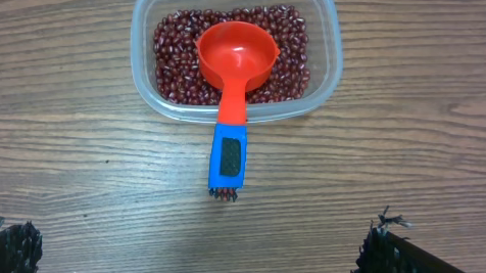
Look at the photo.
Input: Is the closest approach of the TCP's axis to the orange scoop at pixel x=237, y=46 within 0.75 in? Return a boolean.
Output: false
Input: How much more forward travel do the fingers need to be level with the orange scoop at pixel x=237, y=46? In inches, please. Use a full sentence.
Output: The gripper's remaining advance to be level with the orange scoop at pixel x=237, y=46 is 8.8 in.
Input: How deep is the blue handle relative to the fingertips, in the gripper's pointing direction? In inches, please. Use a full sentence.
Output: Along where the gripper points, the separation between its tips and the blue handle is 4.7 in.
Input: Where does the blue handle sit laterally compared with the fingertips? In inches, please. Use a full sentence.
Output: Seen from the wrist camera, the blue handle is offset from the fingertips by 0.6 in right.
